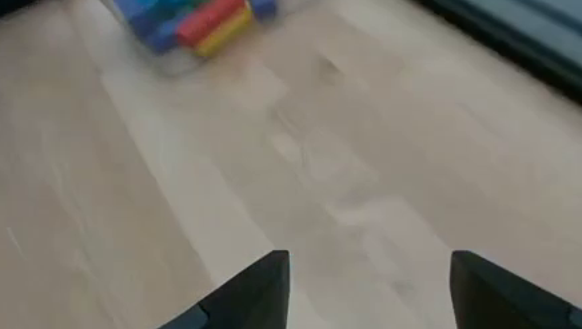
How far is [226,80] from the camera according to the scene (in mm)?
423

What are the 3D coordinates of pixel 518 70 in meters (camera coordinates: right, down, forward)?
(0.192, -0.079, 0.351)

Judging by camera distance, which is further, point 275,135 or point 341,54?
point 341,54

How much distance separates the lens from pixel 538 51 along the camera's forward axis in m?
0.336

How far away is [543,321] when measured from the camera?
0.210 feet

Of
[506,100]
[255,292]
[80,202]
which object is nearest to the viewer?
[255,292]

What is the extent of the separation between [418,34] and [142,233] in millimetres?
299

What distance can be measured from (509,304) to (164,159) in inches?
13.40

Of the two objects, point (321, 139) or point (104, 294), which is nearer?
point (104, 294)

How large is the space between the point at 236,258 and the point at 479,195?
0.577 feet

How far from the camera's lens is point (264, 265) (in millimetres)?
94

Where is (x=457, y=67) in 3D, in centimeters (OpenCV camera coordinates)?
(14.5, -8.4, 36.8)

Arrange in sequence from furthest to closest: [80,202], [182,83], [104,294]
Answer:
1. [182,83]
2. [80,202]
3. [104,294]

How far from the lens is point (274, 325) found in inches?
3.40

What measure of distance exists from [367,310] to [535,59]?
241 millimetres

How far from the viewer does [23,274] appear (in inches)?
13.34

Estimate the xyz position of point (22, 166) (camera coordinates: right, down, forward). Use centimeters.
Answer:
(-24.2, 0.3, 41.4)

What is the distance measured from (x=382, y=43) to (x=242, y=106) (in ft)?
0.472

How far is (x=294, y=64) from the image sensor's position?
1.368 feet

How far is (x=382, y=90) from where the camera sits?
0.372 metres

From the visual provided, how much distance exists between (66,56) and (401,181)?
15.91 inches

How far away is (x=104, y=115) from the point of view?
1.416 feet

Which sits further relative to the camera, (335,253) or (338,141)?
(338,141)
